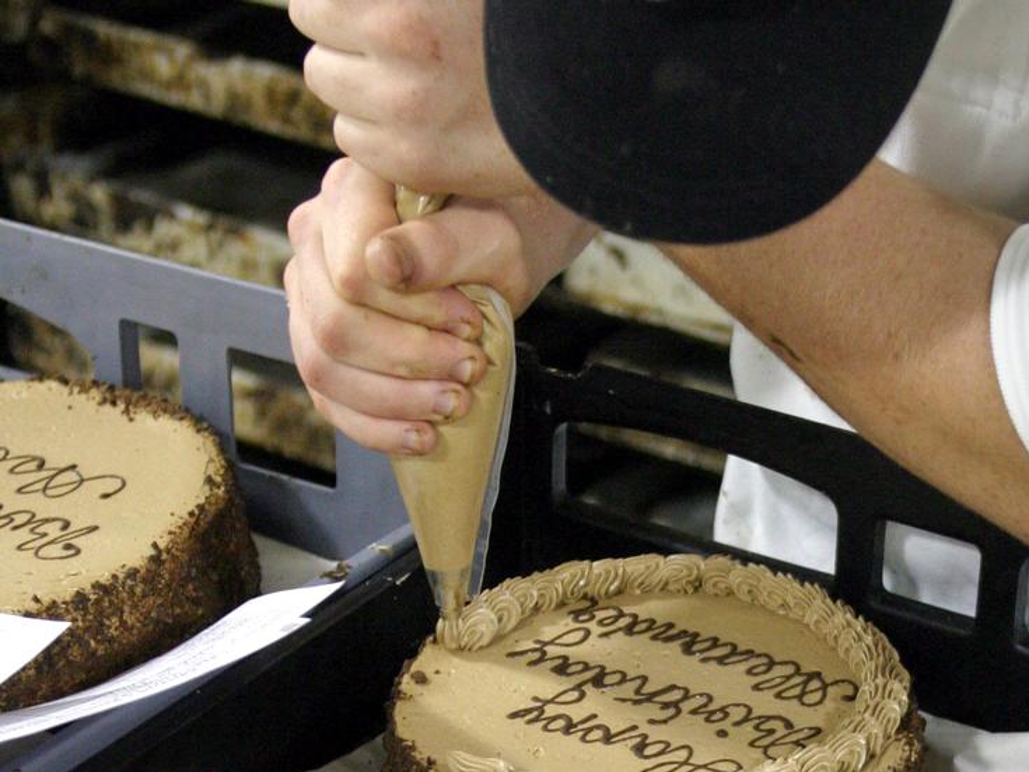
Operator: distance from camera to the piping bag seen at (462, 458)? No need to be exact. Write numbers in words.
Robot: one thousand nineteen millimetres
Operator: Which is nearest the camera out of the spot at pixel (982, 698) and the spot at pixel (676, 59)?
Robot: the spot at pixel (676, 59)
Operator: What's the z-distance of the round cake seen at (647, 736) from the camera? No need to be exact. Write numbers in words.
Robot: one thousand ninety-three millimetres
Operator: Depth of the spot at pixel (216, 559) from the viewer? No need to be exact. Write numbers in words.
Robot: one thousand two hundred fifty-five millimetres
Operator: So how far away from us is the spot at pixel (185, 510) in this picture? No need to be exact. Write numbers in words.
Robot: one thousand two hundred fifty-four millimetres
Operator: Judging from the image, how far is the piping bag seen at (462, 458) from the round cake seen at (647, 736)? No need to be exact. Write numbers in words.
Robot: one hundred fifty-five millimetres
